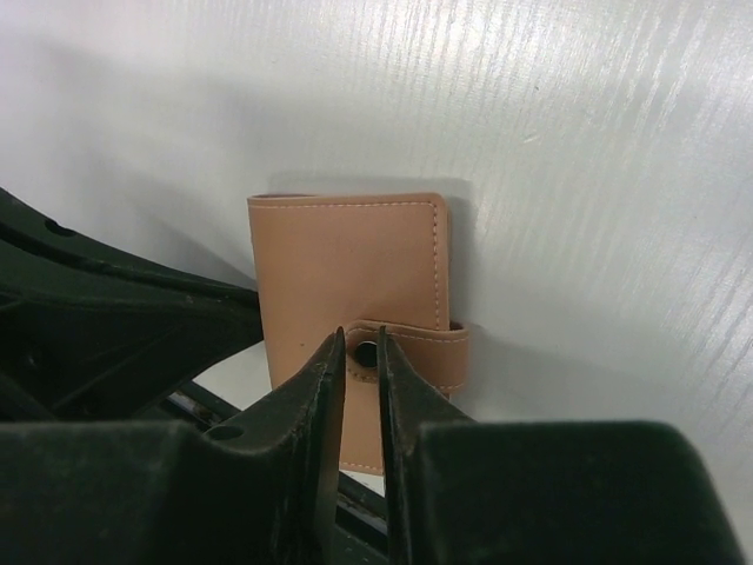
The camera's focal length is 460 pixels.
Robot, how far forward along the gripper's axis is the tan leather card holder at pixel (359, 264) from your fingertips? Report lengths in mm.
21 millimetres or so.
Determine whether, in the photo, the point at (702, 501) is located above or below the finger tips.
The point at (702, 501) appears below the finger tips in the photo.
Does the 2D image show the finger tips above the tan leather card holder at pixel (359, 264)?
No.
